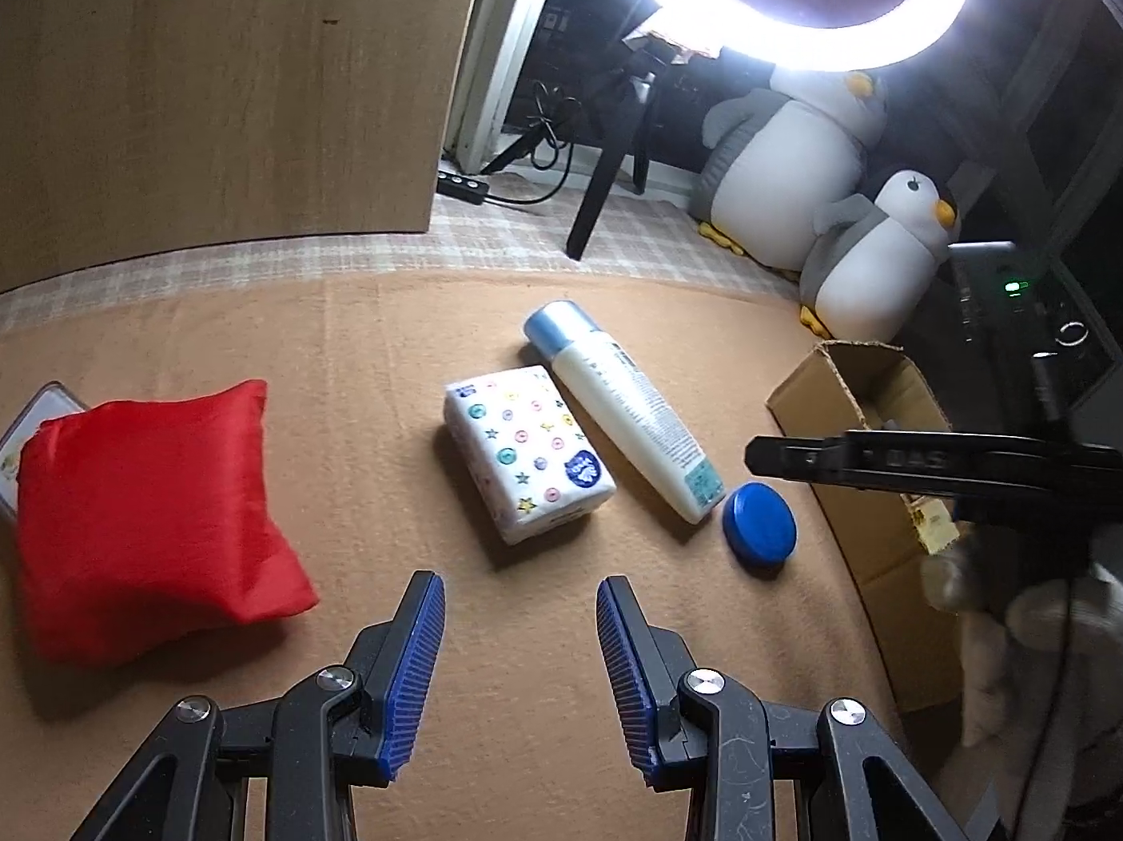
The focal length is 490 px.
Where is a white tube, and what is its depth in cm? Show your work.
Position in the image: (587, 359)
Edges: (543, 307), (712, 507)
Apparent size = √((712 - 543)² + (507 - 307)²) = 262 px
Real size ≈ 14.0 cm
Depth = focal length · real size / apparent size = 490 · 14.0 / 262 = 26.2 cm
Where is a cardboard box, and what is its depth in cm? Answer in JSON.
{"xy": [844, 385], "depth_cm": 25.6}
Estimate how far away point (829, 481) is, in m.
0.168
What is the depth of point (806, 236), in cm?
39.8
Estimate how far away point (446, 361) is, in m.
0.261
